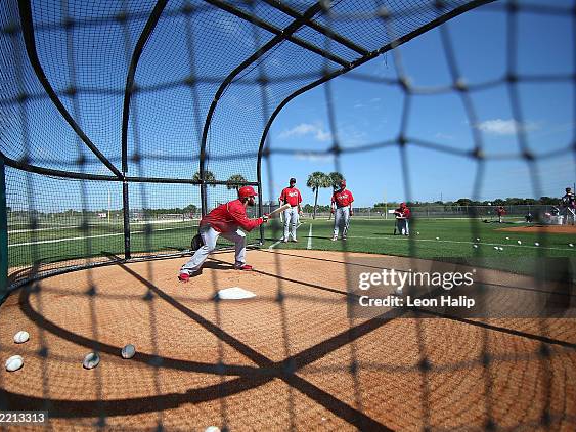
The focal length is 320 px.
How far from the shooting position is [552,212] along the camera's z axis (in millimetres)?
14297

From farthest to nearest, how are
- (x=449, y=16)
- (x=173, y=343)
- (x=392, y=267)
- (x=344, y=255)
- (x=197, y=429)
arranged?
(x=344, y=255)
(x=392, y=267)
(x=449, y=16)
(x=173, y=343)
(x=197, y=429)

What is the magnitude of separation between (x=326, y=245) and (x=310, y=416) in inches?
262

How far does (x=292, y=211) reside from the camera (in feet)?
29.0

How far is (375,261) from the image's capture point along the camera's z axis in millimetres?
5662

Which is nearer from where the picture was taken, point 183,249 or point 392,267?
point 392,267

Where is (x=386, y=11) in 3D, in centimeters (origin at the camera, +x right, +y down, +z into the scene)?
(119, -247, 383)

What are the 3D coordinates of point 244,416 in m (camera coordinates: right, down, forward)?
(-0.22, 1.02, 1.62)

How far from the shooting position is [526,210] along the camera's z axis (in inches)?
879

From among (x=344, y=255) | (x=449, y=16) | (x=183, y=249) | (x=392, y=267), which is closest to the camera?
(x=449, y=16)

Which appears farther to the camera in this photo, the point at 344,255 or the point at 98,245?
the point at 98,245

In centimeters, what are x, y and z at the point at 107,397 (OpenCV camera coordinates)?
(-101, 102, 179)

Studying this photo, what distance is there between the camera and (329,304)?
10.8ft

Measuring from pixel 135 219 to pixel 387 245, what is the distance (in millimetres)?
6789

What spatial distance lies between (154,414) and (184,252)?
5.91 meters

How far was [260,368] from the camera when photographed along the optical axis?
6.77ft

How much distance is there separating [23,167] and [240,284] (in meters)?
3.31

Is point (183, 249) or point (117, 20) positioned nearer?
point (117, 20)

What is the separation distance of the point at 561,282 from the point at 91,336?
503 cm

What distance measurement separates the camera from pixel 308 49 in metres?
4.81

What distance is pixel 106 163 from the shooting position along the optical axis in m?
5.72

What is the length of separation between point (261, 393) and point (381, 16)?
429cm

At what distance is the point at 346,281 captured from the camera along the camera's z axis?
427 centimetres
